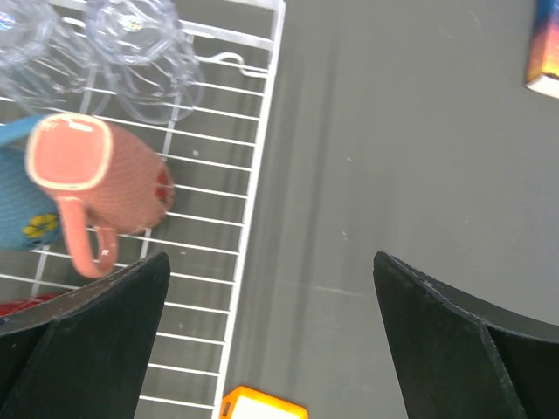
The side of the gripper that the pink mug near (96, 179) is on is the left.
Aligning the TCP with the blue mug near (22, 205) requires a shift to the left.
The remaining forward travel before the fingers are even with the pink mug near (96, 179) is 70 millimeters.
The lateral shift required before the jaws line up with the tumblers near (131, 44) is 105 millimeters left.
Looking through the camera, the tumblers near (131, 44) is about 250 millimeters away.
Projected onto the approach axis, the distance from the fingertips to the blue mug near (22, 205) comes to 80 millimeters.
